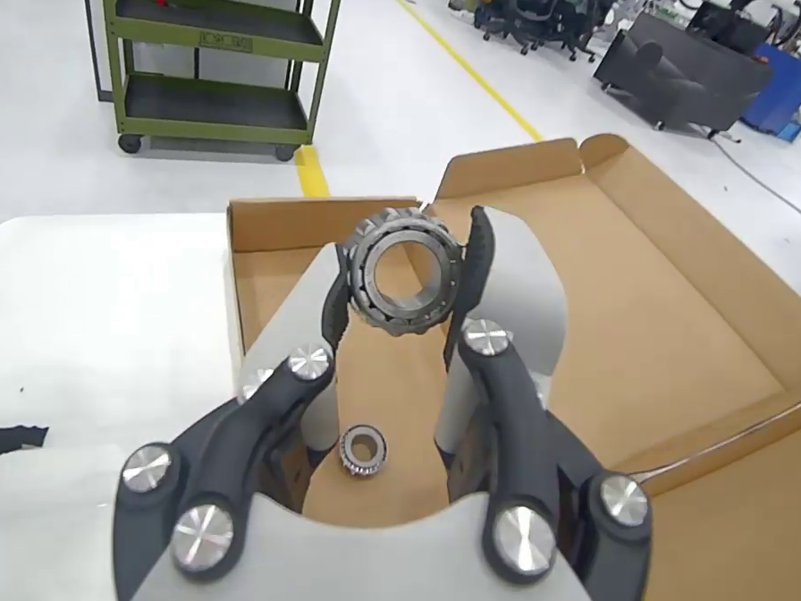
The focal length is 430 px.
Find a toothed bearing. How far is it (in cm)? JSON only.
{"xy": [391, 228], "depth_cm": 12.1}
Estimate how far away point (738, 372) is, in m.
0.35
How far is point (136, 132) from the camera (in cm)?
138.2
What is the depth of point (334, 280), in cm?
11.2
